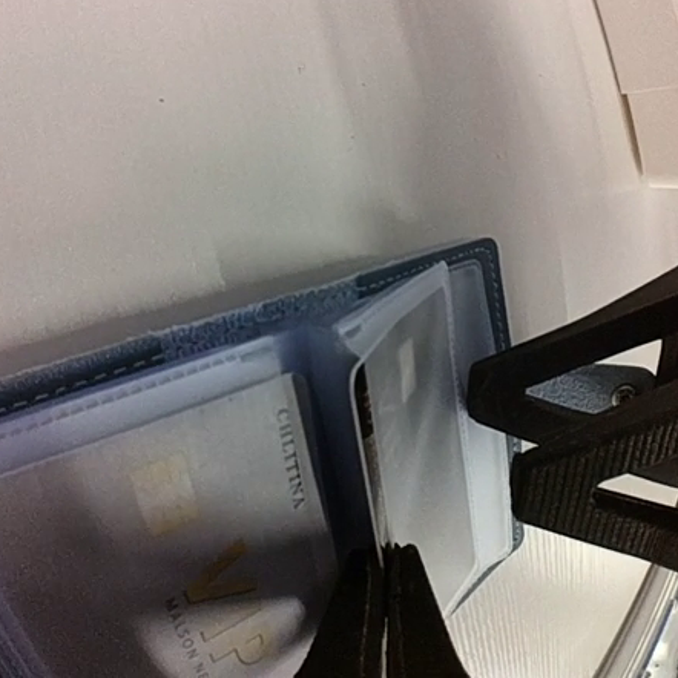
Which is it in the photo: is the long white tray at (x=672, y=80) up or down from the grey VIP card at (x=419, y=417)?
up
To get to the long white tray at (x=672, y=80) in this view, which way must the grey VIP card at (x=419, y=417) slide, left or right?
right
Benchmarked against the long white tray at (x=672, y=80), is the grey VIP card at (x=419, y=417) farther or closer from the viewer's standpoint?
closer
